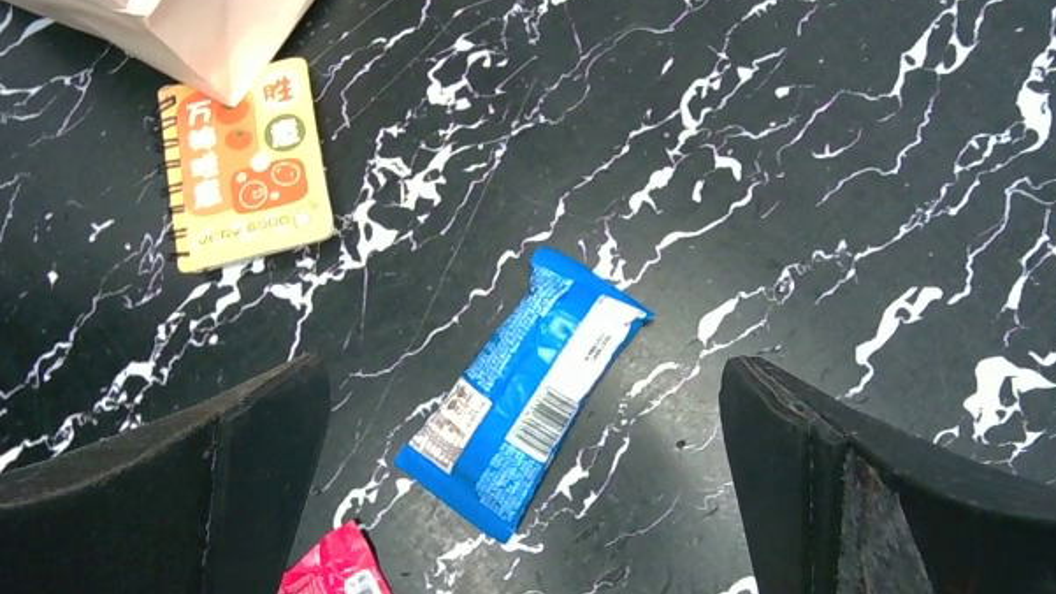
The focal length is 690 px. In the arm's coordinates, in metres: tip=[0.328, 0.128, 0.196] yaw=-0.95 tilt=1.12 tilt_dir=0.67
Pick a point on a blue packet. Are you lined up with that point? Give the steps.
Blue packet: at (535, 373)
Spot straight below the gripper: (572, 414)
Gap right in the image ≈ -0.016 m
Gap up in the image ≈ 0.019 m
Image right, in the arm's axes = (cos(yaw), sin(yaw)) = (cos(-0.95), sin(-0.95)) = (0.582, -0.813)
Image up, in the arm's axes = (-sin(yaw), cos(yaw)) = (0.813, 0.582)
Move = gap right * image right + gap up * image up = -0.016 * (0.582, -0.813) + 0.019 * (0.813, 0.582) = (0.006, 0.024) m
Goal = tip + move = (0.328, 0.128) + (0.006, 0.024) = (0.334, 0.152) m
Distance to move = sqrt(0.006^2 + 0.024^2) = 0.025 m
Lined up (within 0.02 m)? 0.025 >= 0.02, so no
